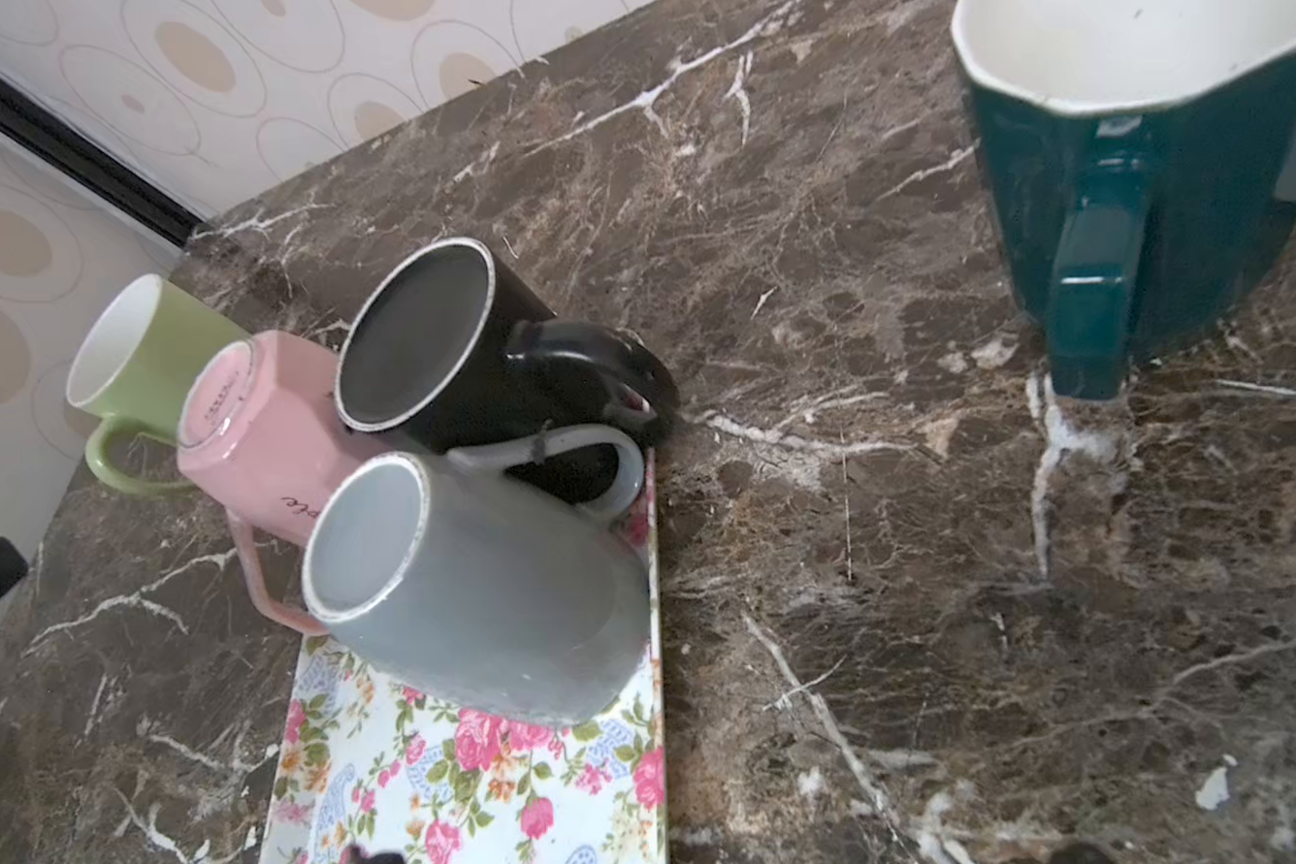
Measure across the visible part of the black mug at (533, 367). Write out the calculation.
Real size: about 13.4 cm
Edge pixels: (356, 318), (677, 407)
Size in the image = sqrt((677 - 356)^2 + (407 - 318)^2) = 333 px
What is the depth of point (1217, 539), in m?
0.192
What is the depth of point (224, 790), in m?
0.349
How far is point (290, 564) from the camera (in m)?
0.399
